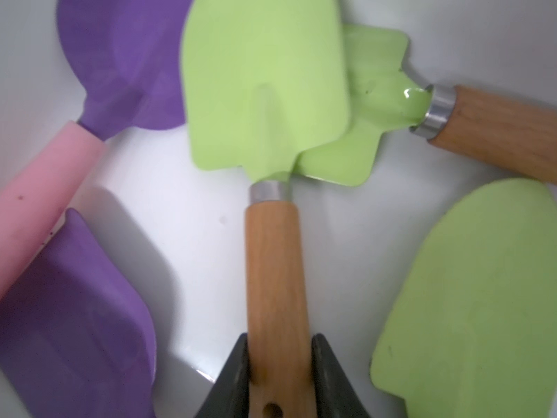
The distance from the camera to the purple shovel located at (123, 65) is 4.2 in.
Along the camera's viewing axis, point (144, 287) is 4.3 in out.
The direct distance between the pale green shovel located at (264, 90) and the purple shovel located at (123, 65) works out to 2.7 in.
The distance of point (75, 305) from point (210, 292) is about 2.3 in.
